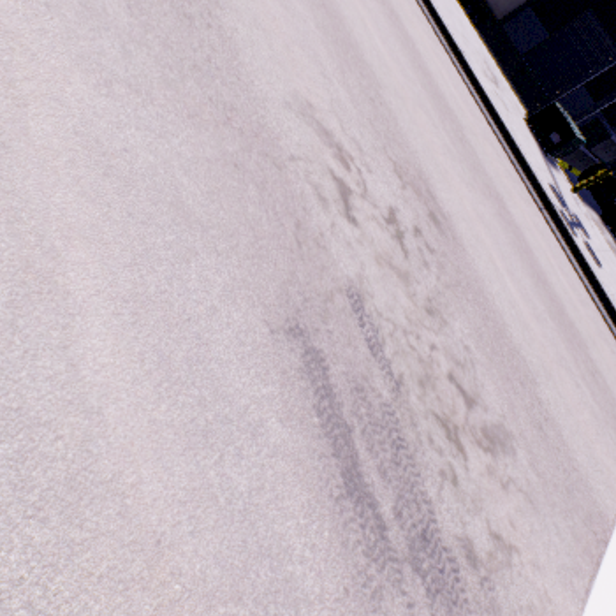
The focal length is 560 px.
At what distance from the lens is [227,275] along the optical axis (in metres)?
4.04

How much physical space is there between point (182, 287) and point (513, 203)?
10.2 metres

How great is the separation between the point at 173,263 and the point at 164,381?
2.69 ft

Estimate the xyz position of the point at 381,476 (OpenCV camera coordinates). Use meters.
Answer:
(0.53, 1.21, 4.45)

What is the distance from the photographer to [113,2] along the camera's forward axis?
434 cm

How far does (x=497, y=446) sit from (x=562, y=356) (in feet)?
13.1

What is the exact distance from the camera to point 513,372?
24.6ft

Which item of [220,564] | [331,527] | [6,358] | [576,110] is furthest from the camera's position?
[576,110]

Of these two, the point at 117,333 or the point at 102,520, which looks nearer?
the point at 102,520

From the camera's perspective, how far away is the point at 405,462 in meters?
4.77

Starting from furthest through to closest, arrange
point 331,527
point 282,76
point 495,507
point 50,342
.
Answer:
point 282,76, point 495,507, point 331,527, point 50,342

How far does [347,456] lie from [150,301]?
1834mm

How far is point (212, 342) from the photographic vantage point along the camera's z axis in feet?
12.0

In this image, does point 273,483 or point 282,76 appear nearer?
point 273,483

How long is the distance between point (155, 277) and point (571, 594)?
5.12 m

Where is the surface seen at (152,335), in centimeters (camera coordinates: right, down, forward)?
(-92, 14, 332)

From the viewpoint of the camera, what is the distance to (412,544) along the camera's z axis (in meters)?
4.40

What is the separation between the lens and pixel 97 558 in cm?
263

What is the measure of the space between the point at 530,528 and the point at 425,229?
353cm

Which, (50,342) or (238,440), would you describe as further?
(238,440)

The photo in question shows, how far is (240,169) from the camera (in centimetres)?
473

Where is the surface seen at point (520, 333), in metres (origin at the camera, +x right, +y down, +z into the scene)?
(3.05, 0.31, 8.41)

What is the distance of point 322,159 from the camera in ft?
19.8
